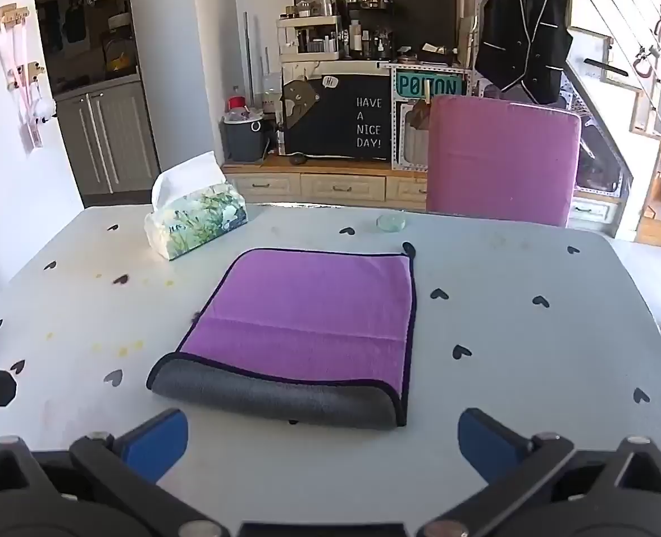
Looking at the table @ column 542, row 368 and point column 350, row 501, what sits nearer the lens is point column 350, row 501.
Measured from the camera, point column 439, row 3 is 2.03 m away.
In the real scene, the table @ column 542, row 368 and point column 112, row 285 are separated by 0.67 m, point to point.
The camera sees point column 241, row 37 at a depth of 2.34 m.
